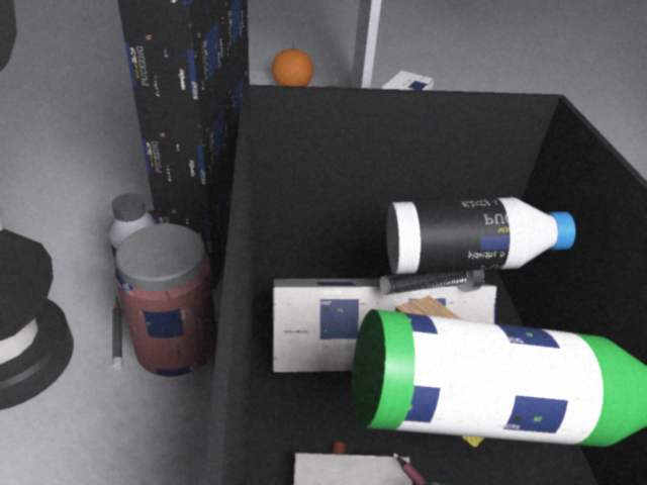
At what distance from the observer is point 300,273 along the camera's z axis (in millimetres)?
604

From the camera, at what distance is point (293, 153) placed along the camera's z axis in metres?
0.513

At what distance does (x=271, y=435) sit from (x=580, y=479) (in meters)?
0.259

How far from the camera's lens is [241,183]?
35.2 cm

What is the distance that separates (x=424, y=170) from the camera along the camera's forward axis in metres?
0.537

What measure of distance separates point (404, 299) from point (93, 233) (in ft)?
1.300

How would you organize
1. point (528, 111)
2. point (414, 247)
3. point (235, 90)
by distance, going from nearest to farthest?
1. point (414, 247)
2. point (528, 111)
3. point (235, 90)

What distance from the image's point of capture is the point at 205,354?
490 millimetres

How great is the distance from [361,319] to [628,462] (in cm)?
22.7

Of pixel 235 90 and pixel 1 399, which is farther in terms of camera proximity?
pixel 235 90

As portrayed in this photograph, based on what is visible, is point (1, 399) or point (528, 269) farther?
point (528, 269)

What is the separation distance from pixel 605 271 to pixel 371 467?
0.796ft

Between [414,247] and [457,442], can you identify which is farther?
[457,442]

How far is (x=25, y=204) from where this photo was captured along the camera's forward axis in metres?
0.672

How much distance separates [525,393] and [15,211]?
0.636m

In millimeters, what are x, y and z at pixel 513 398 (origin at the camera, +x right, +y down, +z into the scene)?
(93, 77, 261)

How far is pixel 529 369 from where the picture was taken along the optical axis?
0.265 metres

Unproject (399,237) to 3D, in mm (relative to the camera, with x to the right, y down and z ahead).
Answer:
(56, -3, 390)

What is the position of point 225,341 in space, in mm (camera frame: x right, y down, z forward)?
(-46, 47, 251)

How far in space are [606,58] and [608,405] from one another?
1.201 metres

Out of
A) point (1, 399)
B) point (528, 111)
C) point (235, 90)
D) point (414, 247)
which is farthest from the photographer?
point (235, 90)

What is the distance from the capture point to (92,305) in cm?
55.1

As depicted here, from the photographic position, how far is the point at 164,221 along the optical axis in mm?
524
